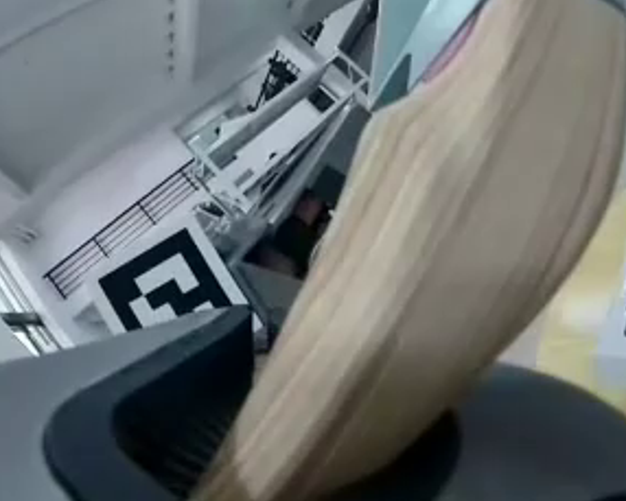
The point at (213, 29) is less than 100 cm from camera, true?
No
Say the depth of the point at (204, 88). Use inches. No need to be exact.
I'd estimate 134 in.
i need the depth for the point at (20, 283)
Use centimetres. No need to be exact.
Somewhere near 476 cm.
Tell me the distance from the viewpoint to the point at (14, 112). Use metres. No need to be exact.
The point at (14, 112) sits about 1.61 m away.
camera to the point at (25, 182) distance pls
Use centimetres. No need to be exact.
It's about 230 cm away.
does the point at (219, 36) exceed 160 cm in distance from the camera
Yes
